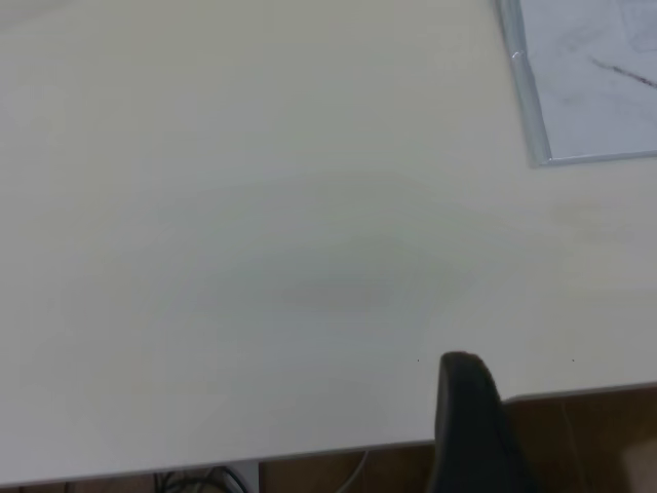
### What depth would a depth sensor at the camera report for the bag near x=596, y=77?
about 57.0 centimeters

### Does the point at x=231, y=147 fall at a range of less than 30 centimeters from the camera? Return a boolean.
false

### Which is nearest the camera out of the point at x=60, y=404 and the point at x=497, y=160?
the point at x=60, y=404

### The bag near x=596, y=77 from the point at x=60, y=404, distance?
about 52.5 centimeters

### Can you tell how far the point at x=317, y=352 is from the camera?
about 48.2 centimeters

### Tell me how far into the scene the point at x=559, y=265 sits, measured from the camera.
about 50.5 centimeters

